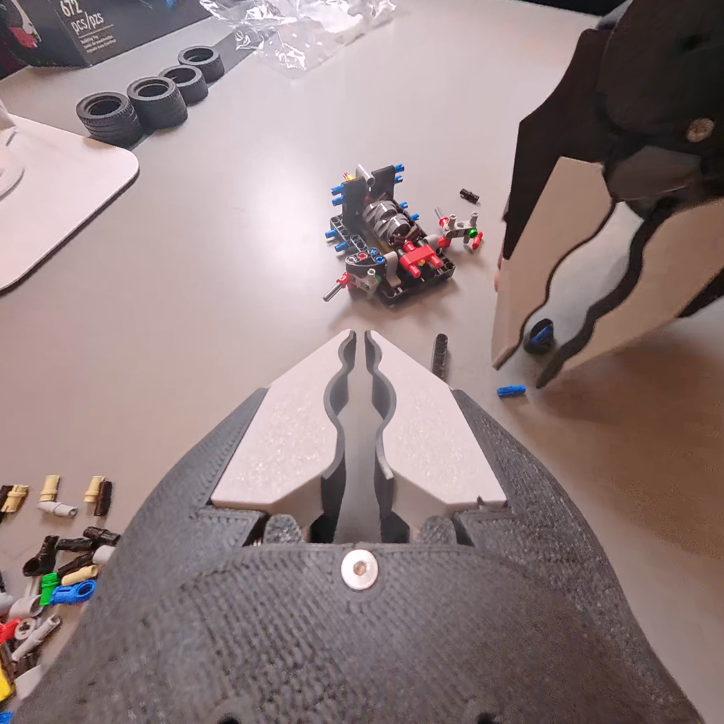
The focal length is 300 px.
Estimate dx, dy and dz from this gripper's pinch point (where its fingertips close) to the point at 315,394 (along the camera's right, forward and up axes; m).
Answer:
(-0.014, -0.058, -0.024)

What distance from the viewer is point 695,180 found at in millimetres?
109

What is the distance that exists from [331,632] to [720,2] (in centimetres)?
17.2

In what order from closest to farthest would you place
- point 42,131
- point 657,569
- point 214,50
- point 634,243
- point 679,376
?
point 634,243 < point 657,569 < point 679,376 < point 42,131 < point 214,50

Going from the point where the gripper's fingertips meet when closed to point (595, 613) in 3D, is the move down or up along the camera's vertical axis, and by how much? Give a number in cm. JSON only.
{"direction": "down", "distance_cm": 5.5}

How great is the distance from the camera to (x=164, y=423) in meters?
0.172

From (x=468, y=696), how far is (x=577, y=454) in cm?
17.0

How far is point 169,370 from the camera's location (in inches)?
7.32

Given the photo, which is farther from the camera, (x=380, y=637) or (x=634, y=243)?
(x=634, y=243)

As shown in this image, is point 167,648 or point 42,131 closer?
point 167,648

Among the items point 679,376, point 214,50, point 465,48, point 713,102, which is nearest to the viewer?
point 713,102

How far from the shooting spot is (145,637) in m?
0.043

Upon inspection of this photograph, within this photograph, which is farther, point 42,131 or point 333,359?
point 42,131

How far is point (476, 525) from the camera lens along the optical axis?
0.060 meters

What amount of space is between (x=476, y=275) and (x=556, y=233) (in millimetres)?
98

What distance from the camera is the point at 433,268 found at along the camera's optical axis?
21.1cm

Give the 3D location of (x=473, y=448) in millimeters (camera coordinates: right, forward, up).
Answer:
(28, 76, -22)

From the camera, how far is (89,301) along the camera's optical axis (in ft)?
0.673

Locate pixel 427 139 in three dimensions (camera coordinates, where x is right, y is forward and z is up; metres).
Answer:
(0.062, 0.289, 0.212)

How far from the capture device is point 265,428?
82 millimetres

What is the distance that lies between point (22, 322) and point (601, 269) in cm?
40.2

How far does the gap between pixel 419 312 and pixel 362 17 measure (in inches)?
16.19

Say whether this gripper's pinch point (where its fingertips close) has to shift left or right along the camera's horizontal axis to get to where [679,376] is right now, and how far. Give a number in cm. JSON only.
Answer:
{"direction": "right", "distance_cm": 20.0}

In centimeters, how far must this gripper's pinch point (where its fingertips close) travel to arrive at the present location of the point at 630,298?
11.4

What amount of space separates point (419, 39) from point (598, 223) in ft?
1.395

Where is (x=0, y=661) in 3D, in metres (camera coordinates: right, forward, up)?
(-0.149, 0.125, -0.124)

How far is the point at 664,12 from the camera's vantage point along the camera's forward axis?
0.085 m
